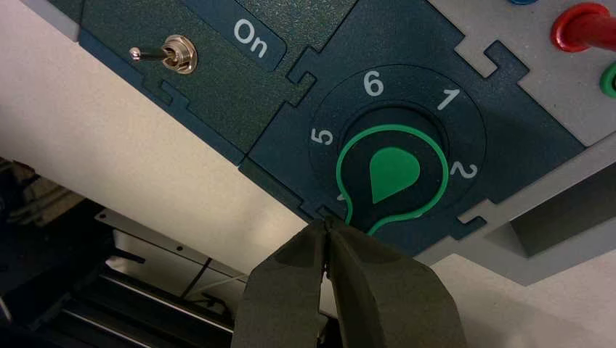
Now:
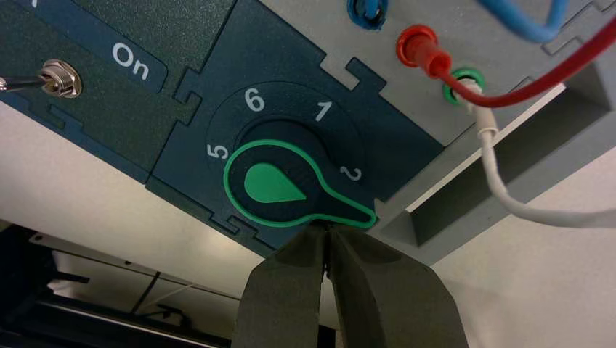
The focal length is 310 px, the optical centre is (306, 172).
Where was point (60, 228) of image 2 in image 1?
[129, 207]
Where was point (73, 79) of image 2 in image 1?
[190, 54]
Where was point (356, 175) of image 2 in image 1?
[470, 171]
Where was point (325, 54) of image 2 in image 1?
[463, 35]
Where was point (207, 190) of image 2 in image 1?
[302, 176]
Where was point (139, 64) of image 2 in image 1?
[258, 41]
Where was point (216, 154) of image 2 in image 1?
[319, 139]
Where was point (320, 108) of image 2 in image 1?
[445, 96]
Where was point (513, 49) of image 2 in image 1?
out of view
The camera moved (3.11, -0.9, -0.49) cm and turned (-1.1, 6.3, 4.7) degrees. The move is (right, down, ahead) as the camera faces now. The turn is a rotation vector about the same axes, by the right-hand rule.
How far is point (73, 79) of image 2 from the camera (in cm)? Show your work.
Same point in image 1: (190, 54)
Lens distortion: small
Without the rotation = (190, 54) rotated by (1.1, -6.3, -4.7) degrees = (138, 53)
Disparity in x = 138 - 73 = 65 px
Pixels from centre = 138 - 306 = -168 px
Depth = (focal length × move right - pixels from centre × move ahead) / disparity = (310 × 3.11 - (-168) × (-0.49)) / 65 = (964.1 - 82.32) / 65 = 881.78 / 65 = 13.6 cm
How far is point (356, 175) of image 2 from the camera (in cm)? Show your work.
Same point in image 1: (470, 171)
Lens distortion: small
Without the rotation = (470, 171) rotated by (1.1, -6.3, -4.7) degrees = (428, 154)
Disparity in x = 428 - 356 = 72 px
Pixels from centre = 428 - 306 = 122 px
Depth = (focal length × move right - pixels from centre × move ahead) / disparity = (310 × 3.11 - 122 × (-0.49)) / 72 = (964.1 - (-59.78)) / 72 = 1023.88 / 72 = 14.2 cm
